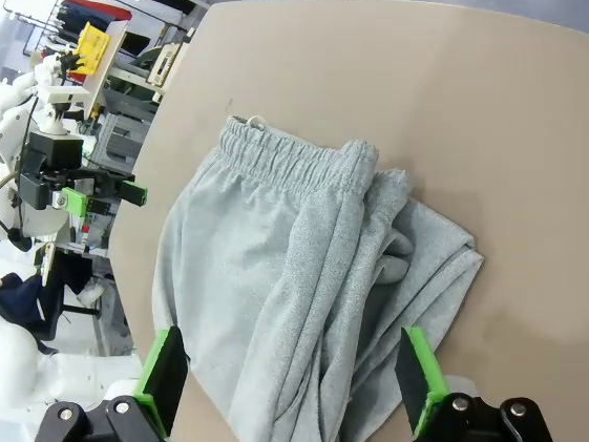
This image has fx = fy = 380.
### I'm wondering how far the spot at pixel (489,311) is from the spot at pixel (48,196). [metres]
0.431m

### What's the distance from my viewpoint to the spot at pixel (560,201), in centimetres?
18.7cm

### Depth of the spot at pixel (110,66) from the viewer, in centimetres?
182.3cm

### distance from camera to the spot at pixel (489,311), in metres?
0.206m

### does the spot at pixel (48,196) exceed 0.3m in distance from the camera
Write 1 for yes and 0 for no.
1

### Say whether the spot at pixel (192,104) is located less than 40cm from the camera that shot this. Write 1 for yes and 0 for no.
0

